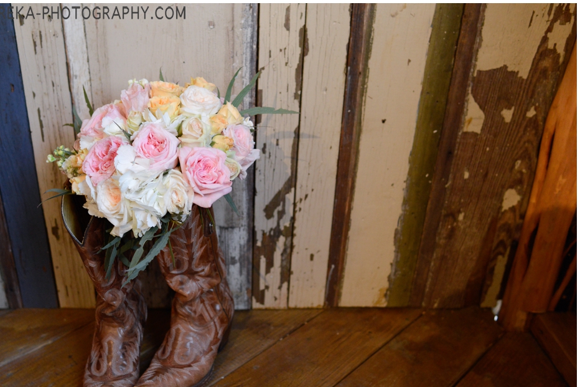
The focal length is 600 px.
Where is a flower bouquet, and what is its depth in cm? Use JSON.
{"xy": [157, 161], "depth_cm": 76.0}
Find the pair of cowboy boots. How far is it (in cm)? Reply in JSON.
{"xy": [130, 316], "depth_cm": 93.8}
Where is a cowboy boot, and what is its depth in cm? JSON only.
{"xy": [108, 322], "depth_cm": 92.2}
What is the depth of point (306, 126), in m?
0.952
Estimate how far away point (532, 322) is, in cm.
103.6
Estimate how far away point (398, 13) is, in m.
0.888
